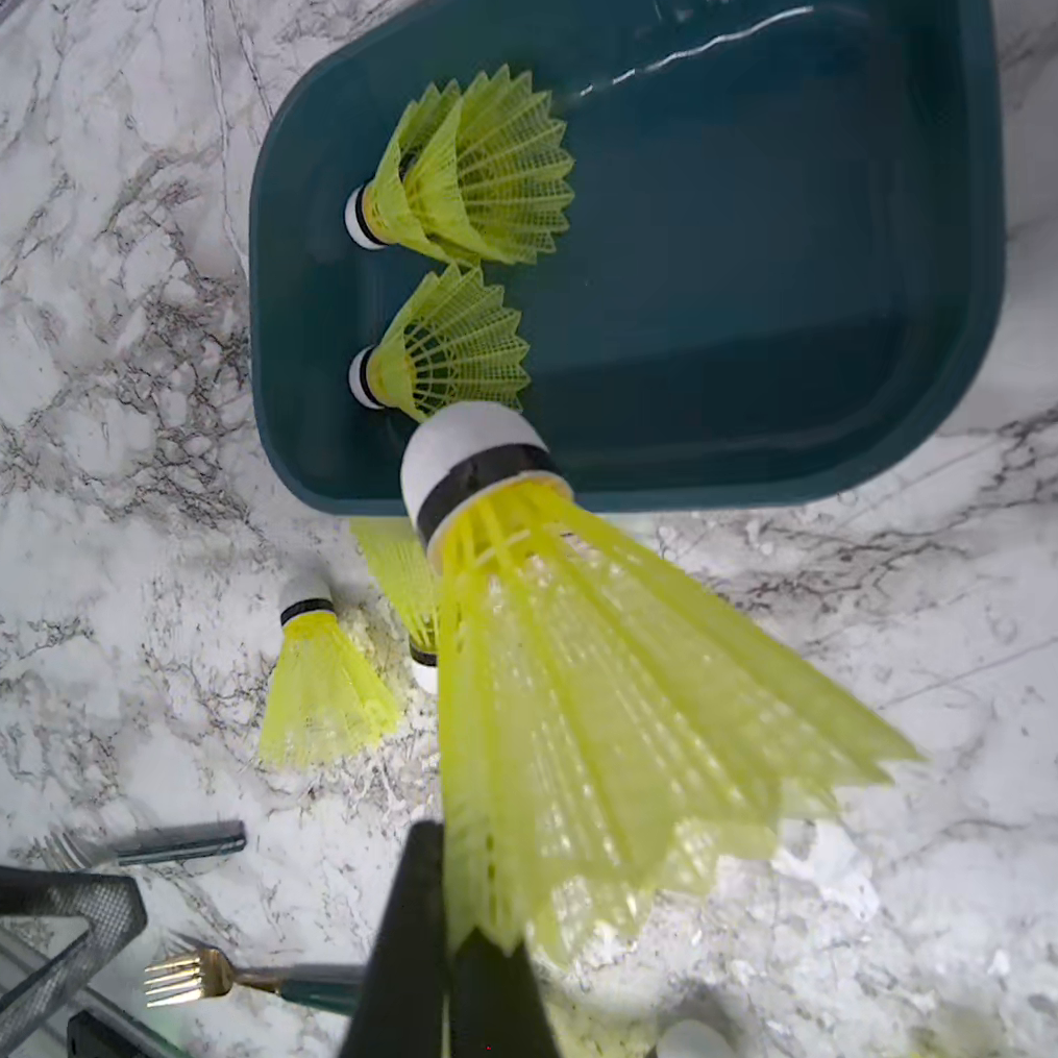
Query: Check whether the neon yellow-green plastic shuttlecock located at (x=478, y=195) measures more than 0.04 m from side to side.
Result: Yes
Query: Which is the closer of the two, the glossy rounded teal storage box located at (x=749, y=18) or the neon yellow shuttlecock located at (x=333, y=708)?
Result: glossy rounded teal storage box
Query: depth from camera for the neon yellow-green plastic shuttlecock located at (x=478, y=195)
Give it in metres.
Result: 0.269
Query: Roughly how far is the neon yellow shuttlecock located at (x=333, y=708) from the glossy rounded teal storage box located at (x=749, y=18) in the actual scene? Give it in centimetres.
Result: 28.7
